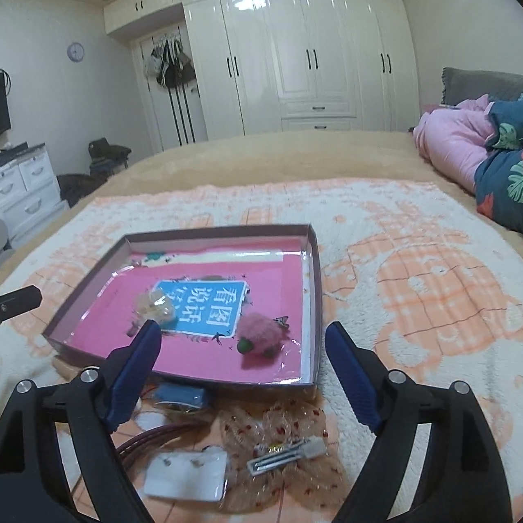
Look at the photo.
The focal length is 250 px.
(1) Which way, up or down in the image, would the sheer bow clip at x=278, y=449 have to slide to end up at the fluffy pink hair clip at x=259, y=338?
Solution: up
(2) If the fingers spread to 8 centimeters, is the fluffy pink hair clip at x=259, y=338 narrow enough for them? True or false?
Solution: True.
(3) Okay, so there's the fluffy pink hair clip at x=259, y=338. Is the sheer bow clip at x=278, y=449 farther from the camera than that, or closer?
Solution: closer
